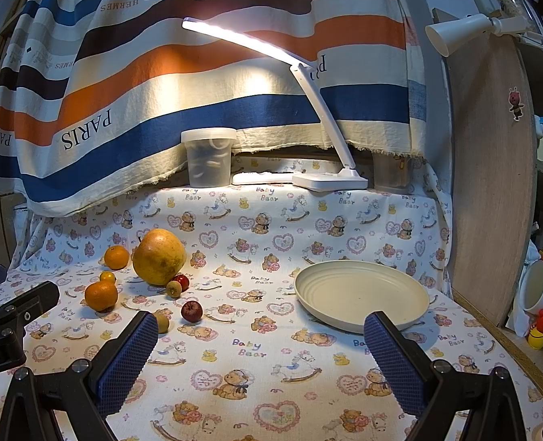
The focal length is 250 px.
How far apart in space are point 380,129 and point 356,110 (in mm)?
52

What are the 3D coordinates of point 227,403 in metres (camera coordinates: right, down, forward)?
(-0.035, 0.148, 0.159)

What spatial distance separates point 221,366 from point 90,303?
0.660 ft

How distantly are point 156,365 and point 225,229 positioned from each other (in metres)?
0.27

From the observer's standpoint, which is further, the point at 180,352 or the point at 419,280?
the point at 419,280

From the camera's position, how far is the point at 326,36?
0.36m

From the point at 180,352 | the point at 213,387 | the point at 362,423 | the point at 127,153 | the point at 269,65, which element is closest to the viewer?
the point at 362,423

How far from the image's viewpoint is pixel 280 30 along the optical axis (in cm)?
40.4

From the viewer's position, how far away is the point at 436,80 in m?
0.36

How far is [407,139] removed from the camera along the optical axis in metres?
0.35

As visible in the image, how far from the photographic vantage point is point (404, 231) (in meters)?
0.41

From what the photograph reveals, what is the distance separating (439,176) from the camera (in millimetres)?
407

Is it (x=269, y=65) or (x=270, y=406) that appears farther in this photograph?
(x=269, y=65)

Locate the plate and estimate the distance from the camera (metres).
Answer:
(361, 294), 0.337 metres

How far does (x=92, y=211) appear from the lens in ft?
1.42

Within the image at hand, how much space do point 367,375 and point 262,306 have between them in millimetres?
171

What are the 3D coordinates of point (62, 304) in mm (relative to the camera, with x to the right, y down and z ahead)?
(-321, 121, 263)

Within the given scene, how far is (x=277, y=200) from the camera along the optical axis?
41.6cm
